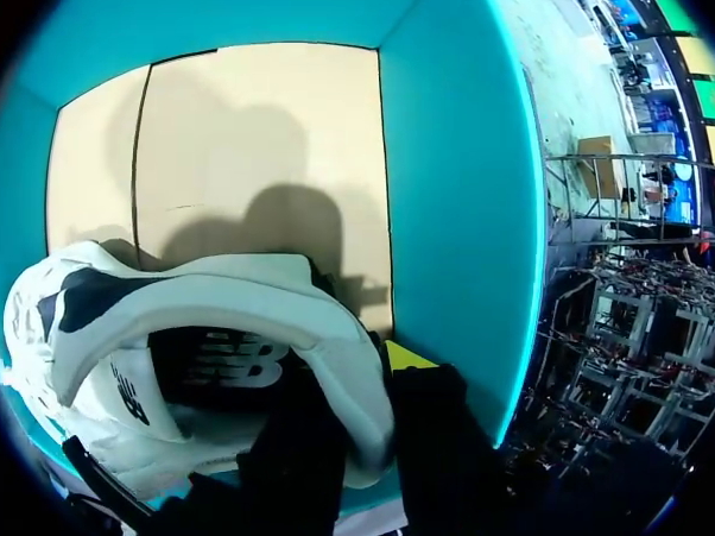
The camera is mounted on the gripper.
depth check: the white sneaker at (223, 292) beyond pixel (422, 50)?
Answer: no
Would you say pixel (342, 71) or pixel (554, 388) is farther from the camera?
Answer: Pixel (554, 388) is farther.
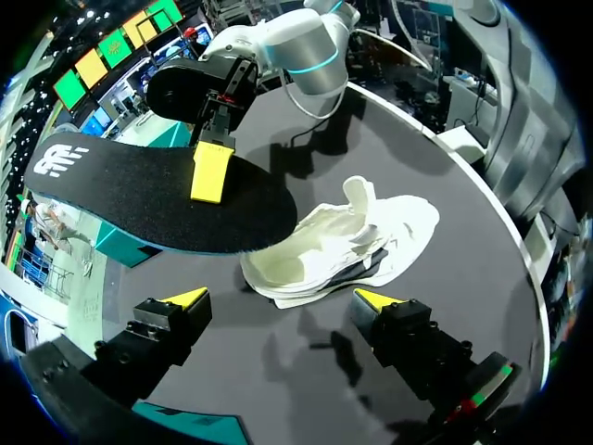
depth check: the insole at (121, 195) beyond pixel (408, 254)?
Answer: no
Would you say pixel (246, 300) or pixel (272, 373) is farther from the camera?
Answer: Pixel (246, 300) is farther.
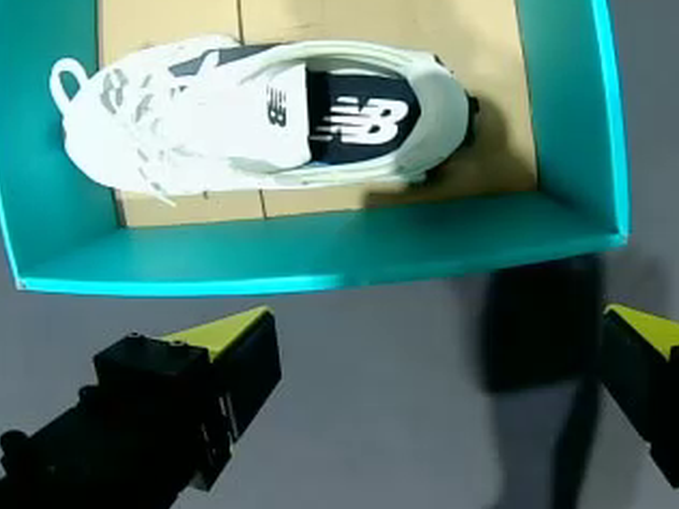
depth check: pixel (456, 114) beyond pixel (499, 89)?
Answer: no
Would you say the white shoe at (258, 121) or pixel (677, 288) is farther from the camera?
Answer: Pixel (677, 288) is farther.
